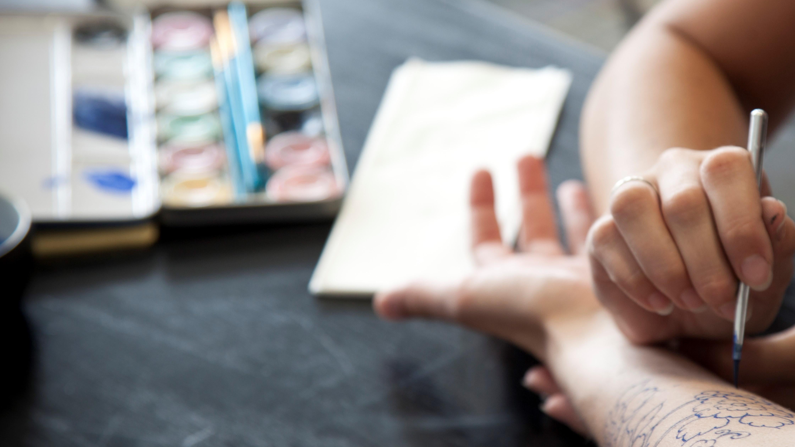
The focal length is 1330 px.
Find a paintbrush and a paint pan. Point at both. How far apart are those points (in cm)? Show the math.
Paintbrush: at (742, 287), depth ≈ 62.6 cm
Paint pan: at (302, 184), depth ≈ 87.0 cm
Offset in the image plane ≈ 24.8 cm
Depth offset = 87.0 - 62.6 = 24.4 cm
Distance = sqrt(offset in the image plane^2 + depth offset^2) = sqrt(24.8^2 + 24.4^2) = 34.8 cm
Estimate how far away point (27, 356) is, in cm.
76.0
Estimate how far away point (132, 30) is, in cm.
98.9
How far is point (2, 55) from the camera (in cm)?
96.6
